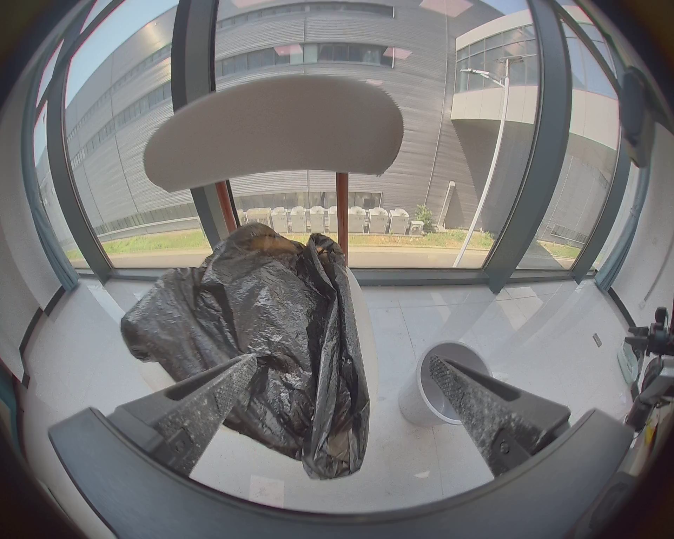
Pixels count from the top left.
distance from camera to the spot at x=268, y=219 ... 0.805 metres.
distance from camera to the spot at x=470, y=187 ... 0.688 metres.
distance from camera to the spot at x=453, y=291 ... 0.922 metres.
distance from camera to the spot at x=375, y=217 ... 0.804 metres.
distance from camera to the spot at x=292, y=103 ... 0.188 metres.
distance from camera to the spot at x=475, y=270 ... 0.982 metres.
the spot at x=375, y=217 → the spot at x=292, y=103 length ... 0.660 metres.
